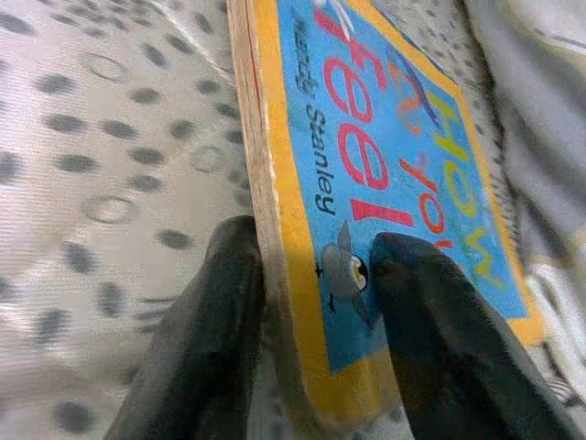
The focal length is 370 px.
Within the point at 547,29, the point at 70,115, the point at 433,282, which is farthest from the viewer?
the point at 547,29

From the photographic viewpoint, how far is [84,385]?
3.01 inches

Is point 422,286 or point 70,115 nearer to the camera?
point 422,286

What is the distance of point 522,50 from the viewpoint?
255 millimetres

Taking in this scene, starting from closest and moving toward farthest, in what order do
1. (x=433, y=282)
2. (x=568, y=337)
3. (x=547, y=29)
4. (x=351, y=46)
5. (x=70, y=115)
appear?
1. (x=433, y=282)
2. (x=70, y=115)
3. (x=351, y=46)
4. (x=568, y=337)
5. (x=547, y=29)

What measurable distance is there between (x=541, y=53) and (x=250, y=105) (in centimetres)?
23.6

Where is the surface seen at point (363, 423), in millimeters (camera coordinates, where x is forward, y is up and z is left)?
(86, -48, -16)

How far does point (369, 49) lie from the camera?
6.23 inches

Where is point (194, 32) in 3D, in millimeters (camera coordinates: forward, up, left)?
(117, 58, 31)

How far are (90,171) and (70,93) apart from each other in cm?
2.2

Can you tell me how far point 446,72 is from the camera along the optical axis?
24.4 cm

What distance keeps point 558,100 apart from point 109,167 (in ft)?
0.86

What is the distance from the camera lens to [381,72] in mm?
160

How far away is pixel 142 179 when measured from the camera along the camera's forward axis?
3.83 inches

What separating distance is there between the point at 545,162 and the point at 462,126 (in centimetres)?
5.7

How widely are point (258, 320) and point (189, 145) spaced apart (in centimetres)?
5.4

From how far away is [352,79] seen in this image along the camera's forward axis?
5.43 inches

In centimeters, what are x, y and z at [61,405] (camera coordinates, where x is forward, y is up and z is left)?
(7.3, -3.7, 4.6)

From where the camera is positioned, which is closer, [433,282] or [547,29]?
[433,282]

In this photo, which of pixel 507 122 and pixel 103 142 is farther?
pixel 507 122

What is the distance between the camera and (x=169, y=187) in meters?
0.10

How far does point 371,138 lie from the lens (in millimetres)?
134

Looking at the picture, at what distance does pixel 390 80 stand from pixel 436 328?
0.426 feet
